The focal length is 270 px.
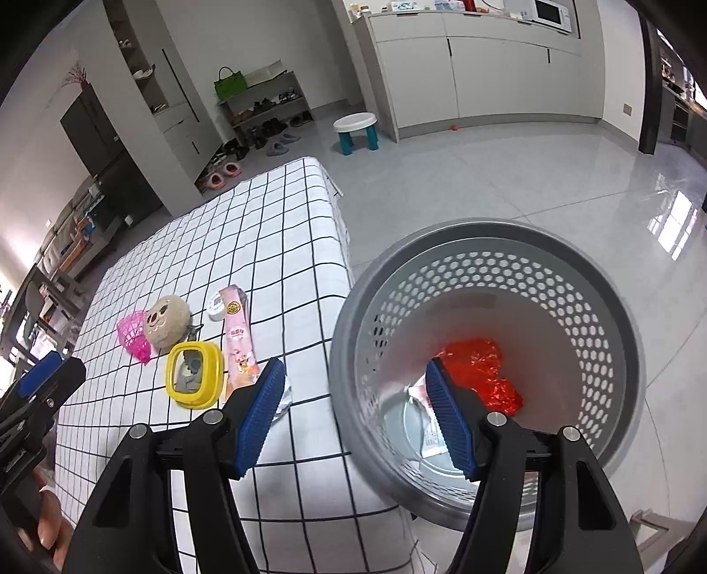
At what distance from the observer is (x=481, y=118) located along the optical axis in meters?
1.32

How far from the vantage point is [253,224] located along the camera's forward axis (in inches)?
15.12

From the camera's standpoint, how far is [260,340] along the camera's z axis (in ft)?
0.81

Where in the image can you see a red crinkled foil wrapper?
[481,373]

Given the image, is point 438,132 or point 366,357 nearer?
point 366,357

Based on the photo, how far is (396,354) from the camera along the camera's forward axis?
1.012 feet

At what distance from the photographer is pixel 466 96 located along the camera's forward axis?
118.6 centimetres

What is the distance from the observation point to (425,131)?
138.6 cm

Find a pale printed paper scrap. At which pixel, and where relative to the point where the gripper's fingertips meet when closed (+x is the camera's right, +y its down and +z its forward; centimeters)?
(428, 424), offset (10.3, 13.7, 21.8)

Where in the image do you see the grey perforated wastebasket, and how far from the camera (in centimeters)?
[574,318], 21.6 centimeters

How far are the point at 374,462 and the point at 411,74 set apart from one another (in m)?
1.65

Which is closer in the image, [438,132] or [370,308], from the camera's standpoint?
[370,308]

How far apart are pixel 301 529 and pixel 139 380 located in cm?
28.1

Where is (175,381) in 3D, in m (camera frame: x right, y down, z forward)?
(-0.188, 0.084, 0.231)

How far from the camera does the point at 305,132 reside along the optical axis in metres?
2.04

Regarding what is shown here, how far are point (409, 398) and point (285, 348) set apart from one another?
227mm

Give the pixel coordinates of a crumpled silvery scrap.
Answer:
(284, 400)

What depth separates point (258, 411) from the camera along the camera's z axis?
0.08 metres

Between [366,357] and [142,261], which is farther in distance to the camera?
[142,261]

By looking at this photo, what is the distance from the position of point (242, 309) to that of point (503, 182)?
119.1 cm

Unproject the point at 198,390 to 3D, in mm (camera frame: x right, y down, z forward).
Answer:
(-150, 85, 220)
